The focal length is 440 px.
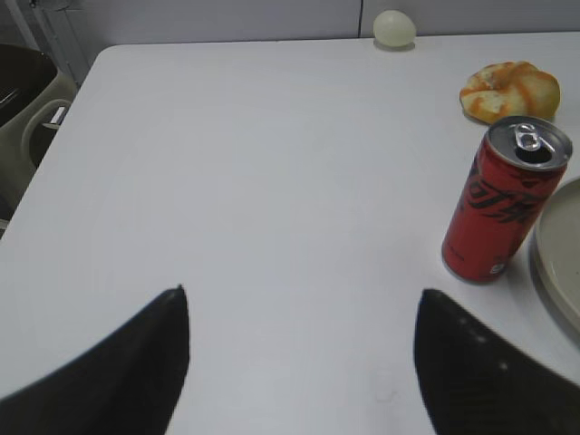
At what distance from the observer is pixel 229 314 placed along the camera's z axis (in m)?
0.367

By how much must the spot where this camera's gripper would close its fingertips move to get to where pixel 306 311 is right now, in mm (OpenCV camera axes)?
(11, 57, 246)

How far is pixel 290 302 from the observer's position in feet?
1.222

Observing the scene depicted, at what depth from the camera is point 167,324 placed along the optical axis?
0.102 m

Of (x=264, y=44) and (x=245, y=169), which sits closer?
(x=245, y=169)

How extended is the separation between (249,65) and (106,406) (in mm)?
588

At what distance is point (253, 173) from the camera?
47.5 centimetres

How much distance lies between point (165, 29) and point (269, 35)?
6.04 inches

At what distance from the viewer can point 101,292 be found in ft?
1.268

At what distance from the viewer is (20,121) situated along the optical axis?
765mm

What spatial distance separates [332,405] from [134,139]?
1.196 feet

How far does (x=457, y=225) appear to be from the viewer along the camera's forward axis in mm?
355

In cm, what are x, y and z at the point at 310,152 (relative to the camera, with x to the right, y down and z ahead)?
(2.3, -5.5, 49.3)

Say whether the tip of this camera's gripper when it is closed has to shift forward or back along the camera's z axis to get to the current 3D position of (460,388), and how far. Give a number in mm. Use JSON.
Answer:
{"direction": "back", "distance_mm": 30}

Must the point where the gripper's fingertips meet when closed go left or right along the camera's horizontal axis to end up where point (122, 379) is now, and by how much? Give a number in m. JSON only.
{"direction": "left", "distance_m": 0.032}

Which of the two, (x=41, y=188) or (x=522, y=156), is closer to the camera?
(x=522, y=156)

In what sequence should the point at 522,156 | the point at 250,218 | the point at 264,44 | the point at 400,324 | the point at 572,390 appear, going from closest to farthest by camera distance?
1. the point at 572,390
2. the point at 522,156
3. the point at 400,324
4. the point at 250,218
5. the point at 264,44

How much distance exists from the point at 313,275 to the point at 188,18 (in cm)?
45.1

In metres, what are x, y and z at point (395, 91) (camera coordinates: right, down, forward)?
(0.133, -0.140, 0.563)

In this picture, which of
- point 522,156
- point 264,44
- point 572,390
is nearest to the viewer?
point 572,390

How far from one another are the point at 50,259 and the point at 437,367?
39.9 cm

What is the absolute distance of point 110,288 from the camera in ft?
1.274

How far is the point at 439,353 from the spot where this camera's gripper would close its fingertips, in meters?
0.037

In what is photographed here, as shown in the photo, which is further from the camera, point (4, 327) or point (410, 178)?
point (410, 178)

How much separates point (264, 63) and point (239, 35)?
8.4 cm

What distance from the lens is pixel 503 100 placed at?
1.636 ft

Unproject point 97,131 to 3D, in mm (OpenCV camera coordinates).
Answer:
(-228, -84, 532)
